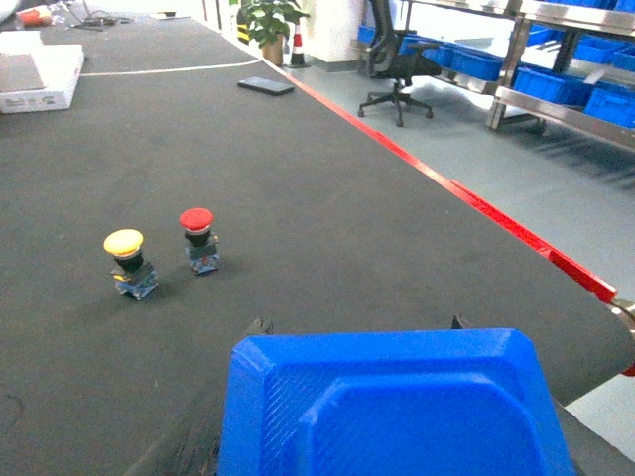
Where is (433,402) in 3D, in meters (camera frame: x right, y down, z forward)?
(0.016, 0.023, 0.061)

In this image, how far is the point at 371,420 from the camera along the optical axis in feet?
0.20

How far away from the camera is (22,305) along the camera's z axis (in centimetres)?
46.1

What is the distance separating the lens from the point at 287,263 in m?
0.54

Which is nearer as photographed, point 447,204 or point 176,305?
point 176,305

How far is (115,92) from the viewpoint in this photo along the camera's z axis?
1110mm

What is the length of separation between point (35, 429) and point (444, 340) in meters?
0.41

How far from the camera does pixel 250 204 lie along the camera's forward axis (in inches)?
26.14

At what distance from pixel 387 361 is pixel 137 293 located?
462 mm

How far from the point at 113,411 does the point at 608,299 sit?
603mm

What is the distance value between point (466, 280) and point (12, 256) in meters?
0.60

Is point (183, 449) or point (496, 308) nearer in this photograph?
point (183, 449)

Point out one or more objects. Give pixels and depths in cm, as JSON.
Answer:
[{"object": "white box", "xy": [36, 74], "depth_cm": 94.8}, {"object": "yellow-capped button", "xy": [127, 260], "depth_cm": 44.0}, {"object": "red edge strip", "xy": [476, 198], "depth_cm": 70.9}, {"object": "red-capped button", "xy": [199, 239], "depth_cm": 48.7}]

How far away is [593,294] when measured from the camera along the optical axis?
21.76 inches

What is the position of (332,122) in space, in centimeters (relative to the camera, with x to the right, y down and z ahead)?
(1.4, -31.1, 99.5)

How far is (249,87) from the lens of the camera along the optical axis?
117.9 centimetres

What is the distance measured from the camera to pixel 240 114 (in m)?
1.01

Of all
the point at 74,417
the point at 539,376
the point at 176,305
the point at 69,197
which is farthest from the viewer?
the point at 69,197
